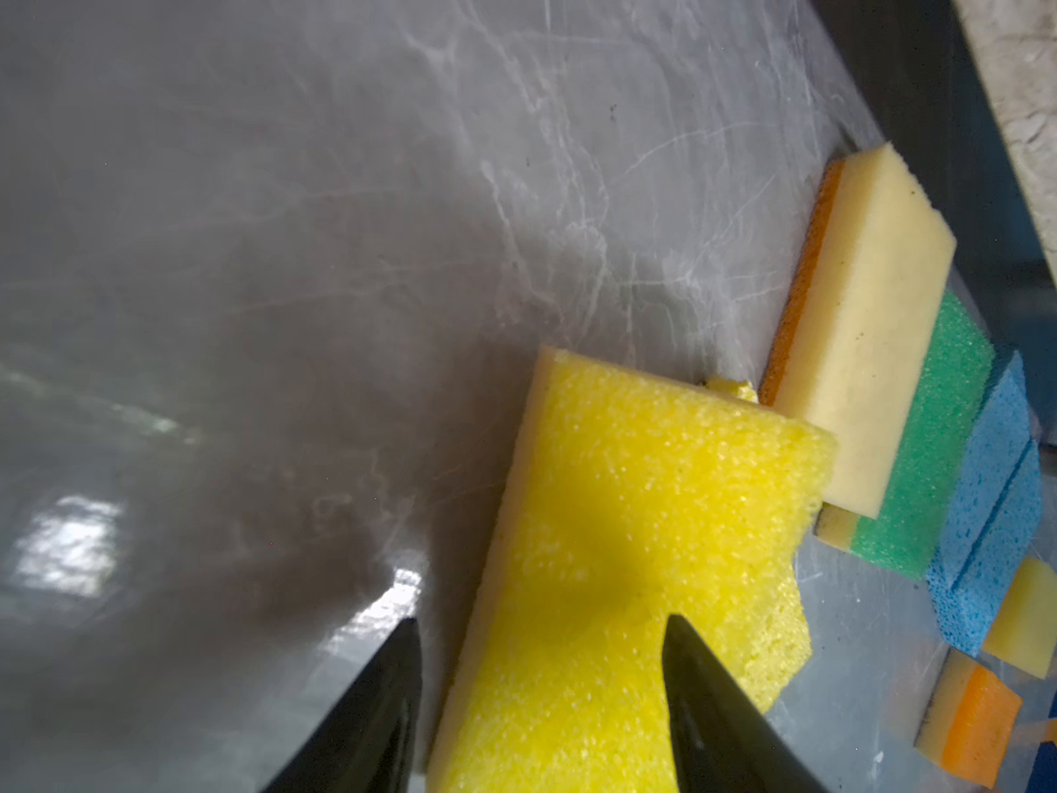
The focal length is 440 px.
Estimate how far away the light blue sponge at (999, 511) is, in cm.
27.1
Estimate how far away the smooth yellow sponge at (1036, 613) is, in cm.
31.1
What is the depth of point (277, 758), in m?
0.10
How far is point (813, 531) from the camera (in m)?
0.20
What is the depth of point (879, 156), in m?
0.15
